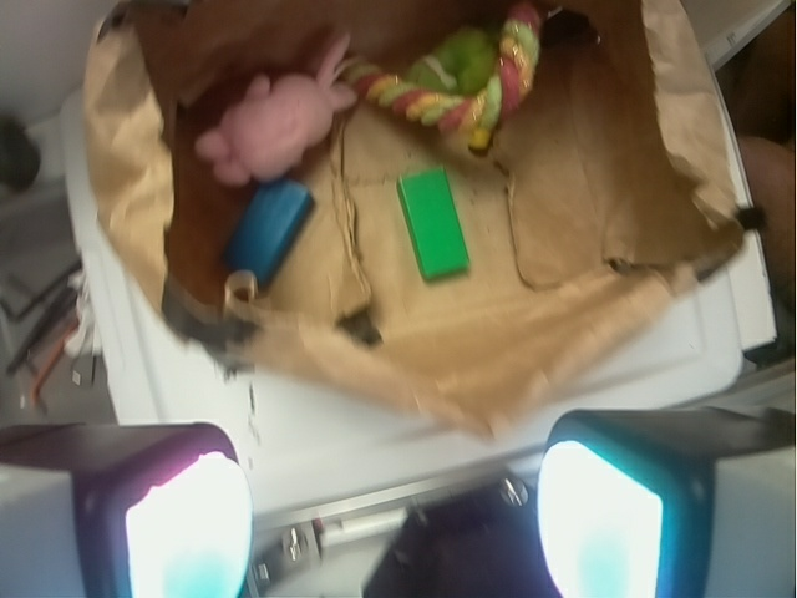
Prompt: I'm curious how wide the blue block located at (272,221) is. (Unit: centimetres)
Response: The blue block located at (272,221): about 3.5 centimetres.

